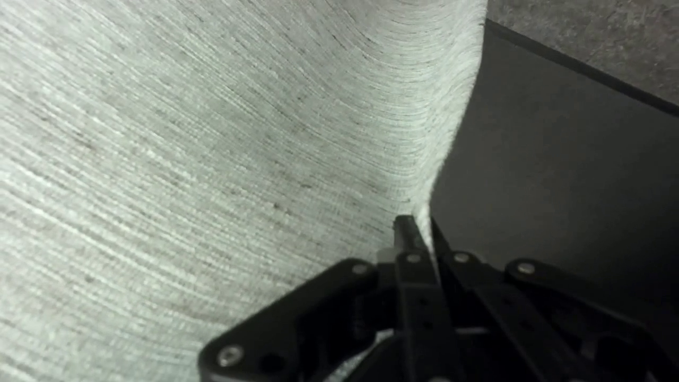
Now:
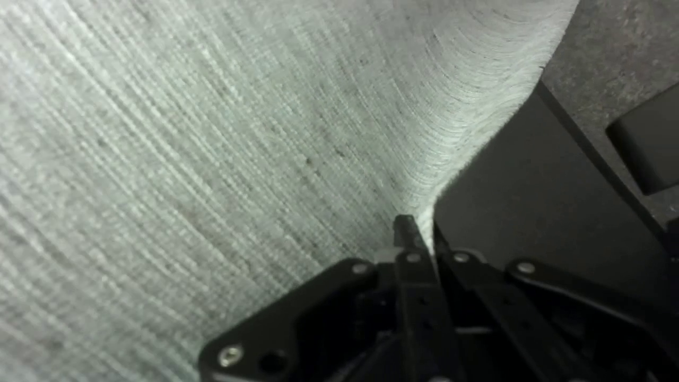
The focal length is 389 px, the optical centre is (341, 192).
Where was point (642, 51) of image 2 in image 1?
out of view
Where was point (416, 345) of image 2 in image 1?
on the gripper
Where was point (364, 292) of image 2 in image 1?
on the gripper
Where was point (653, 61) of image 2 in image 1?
out of view
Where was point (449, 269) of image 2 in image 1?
on the gripper
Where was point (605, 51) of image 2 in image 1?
out of view
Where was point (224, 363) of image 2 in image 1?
on the gripper
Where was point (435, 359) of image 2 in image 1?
on the gripper
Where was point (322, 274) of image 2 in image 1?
on the gripper
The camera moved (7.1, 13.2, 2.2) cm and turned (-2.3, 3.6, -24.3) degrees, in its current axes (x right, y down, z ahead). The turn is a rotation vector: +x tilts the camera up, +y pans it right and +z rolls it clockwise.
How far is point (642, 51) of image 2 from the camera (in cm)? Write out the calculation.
In image 1: out of view, so can't triangulate
Depth ≈ 114.5 cm
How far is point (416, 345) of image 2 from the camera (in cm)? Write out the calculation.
In image 1: it moves with the camera, so can't triangulate
Depth ≈ 8.1 cm
